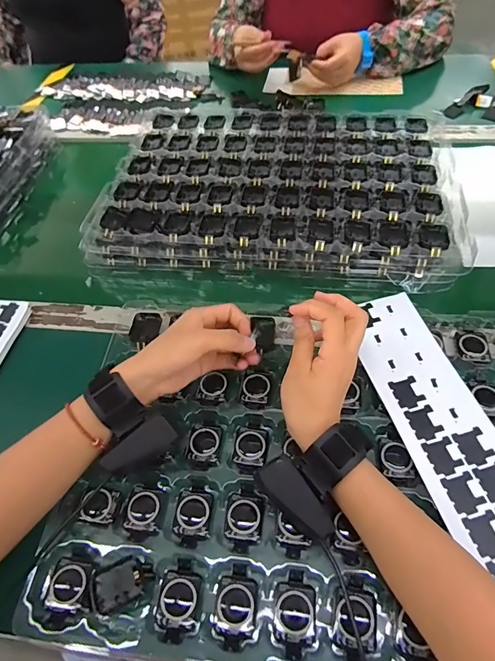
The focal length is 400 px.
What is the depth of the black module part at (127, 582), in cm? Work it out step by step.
Endpoints: (93, 579), (155, 579)
Actual size ≈ 5.1 cm
Size in pixels = 155 − 93 = 62 px
Depth = focal length × actual size / size in pixels = 400 × 5.1 / 62 = 32.9 cm
